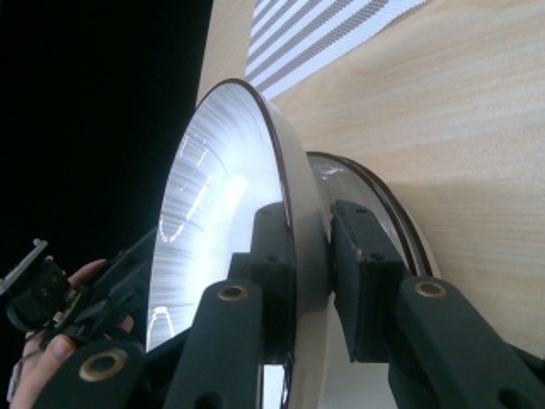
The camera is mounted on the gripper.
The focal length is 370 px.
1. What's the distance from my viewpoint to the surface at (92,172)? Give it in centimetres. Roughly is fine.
115 cm, roughly.
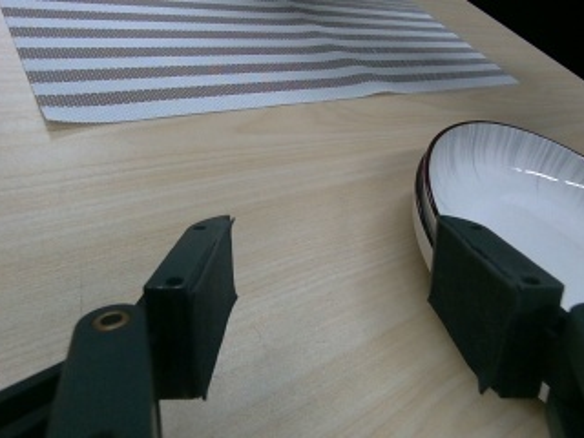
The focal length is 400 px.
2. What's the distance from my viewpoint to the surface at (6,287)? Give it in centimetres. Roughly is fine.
14 cm, roughly.
